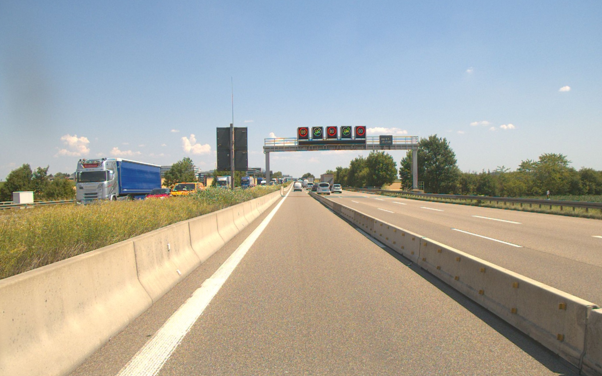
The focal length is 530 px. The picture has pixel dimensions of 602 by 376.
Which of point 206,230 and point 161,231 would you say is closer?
point 161,231

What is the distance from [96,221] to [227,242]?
23.7ft

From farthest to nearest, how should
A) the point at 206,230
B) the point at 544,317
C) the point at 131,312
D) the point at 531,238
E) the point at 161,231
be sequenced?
1. the point at 531,238
2. the point at 206,230
3. the point at 161,231
4. the point at 131,312
5. the point at 544,317

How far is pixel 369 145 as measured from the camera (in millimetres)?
71758

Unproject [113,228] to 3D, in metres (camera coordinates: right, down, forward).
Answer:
(-2.49, 0.52, 7.12)

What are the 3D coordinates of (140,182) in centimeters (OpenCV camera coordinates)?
(-1473, -45, 4938)

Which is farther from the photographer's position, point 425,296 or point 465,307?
point 425,296

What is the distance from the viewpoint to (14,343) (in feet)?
12.5

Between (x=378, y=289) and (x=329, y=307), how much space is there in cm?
153

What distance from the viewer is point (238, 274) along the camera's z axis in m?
9.22

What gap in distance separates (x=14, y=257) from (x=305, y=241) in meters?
10.0

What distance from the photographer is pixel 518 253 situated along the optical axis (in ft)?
41.0

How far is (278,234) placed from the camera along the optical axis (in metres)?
17.0

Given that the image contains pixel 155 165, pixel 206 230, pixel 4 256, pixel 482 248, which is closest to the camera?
pixel 4 256

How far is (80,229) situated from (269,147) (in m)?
64.9

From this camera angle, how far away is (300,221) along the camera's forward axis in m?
23.1

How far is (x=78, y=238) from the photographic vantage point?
6765 mm

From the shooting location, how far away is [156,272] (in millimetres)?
7588

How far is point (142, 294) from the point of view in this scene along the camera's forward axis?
21.9ft

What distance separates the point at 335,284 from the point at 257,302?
1699 mm

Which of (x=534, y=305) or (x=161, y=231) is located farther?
(x=161, y=231)

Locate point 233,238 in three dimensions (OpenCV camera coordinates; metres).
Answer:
(-1.93, 1.40, 15.47)

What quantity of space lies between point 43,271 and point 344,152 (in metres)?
67.5
